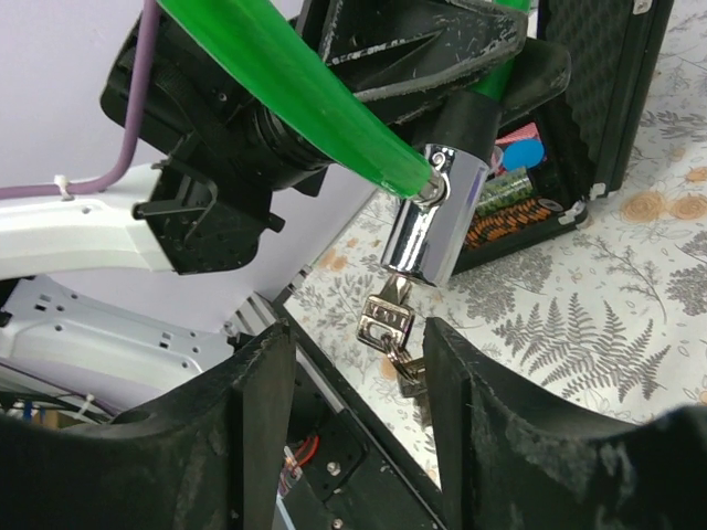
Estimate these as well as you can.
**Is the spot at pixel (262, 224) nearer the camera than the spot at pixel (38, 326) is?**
yes

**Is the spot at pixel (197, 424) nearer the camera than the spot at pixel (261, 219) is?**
yes

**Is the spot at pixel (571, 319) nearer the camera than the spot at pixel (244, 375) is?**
no

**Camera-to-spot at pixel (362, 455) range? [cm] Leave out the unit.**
49.6

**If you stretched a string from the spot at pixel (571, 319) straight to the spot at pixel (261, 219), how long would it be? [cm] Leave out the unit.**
31.2

